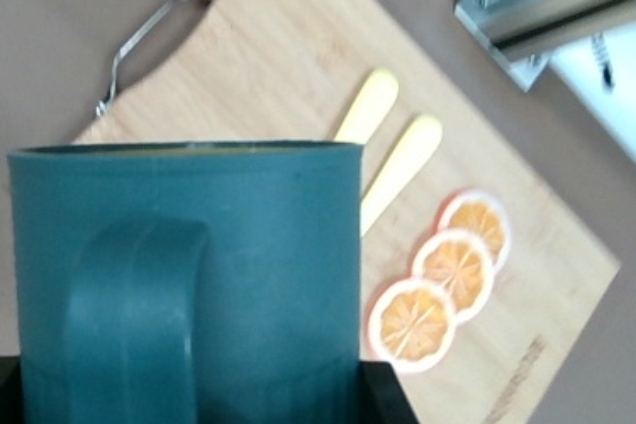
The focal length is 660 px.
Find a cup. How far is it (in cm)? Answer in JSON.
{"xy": [187, 273], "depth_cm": 10.2}
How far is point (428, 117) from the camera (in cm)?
41.3
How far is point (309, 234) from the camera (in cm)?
12.1
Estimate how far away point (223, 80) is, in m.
0.379
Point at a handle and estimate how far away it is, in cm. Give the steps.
Position in the image: (138, 270)
Opposite edges: (68, 386), (195, 390)
Apparent span = sqrt((195 - 68)^2 + (390 - 386)^2) = 127 px
Real span: about 1.9 cm
Distance from the camera = focal length * real span / apparent span = 660 * 1.9 / 127 = 9.9 cm
